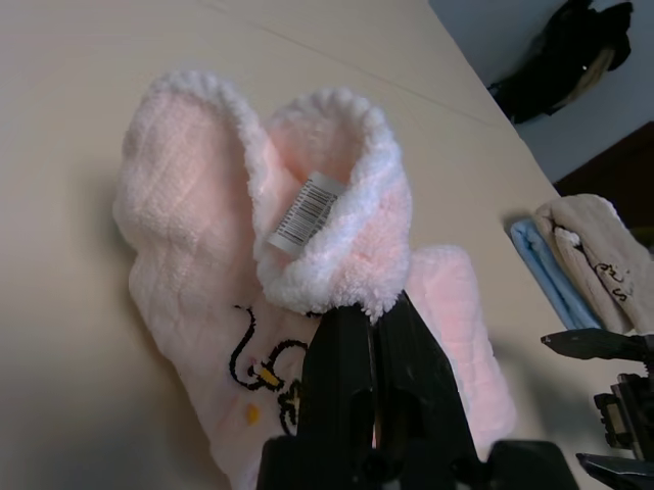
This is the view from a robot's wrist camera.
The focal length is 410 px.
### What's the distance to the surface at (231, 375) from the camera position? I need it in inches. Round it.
About 5 in

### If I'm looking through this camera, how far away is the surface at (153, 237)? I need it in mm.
About 130 mm

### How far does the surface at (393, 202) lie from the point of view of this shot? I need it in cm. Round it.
About 10 cm

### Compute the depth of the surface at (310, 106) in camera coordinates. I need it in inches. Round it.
About 4 in

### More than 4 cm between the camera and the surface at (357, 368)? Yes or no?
Yes

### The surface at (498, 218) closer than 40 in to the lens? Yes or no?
Yes

